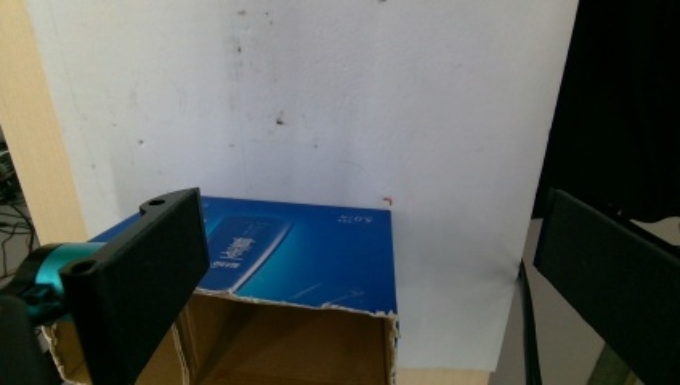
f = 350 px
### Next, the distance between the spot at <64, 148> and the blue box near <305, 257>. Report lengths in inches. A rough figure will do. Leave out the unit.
12

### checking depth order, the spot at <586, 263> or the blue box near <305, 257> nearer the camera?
spot at <586, 263>

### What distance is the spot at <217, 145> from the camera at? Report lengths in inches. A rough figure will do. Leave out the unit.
14

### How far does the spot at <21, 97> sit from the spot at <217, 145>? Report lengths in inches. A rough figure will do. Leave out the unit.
9

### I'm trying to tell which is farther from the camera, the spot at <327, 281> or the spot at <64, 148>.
spot at <64, 148>

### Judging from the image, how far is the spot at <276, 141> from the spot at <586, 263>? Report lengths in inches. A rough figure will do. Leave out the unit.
12

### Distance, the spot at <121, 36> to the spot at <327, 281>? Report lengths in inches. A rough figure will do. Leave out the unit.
12

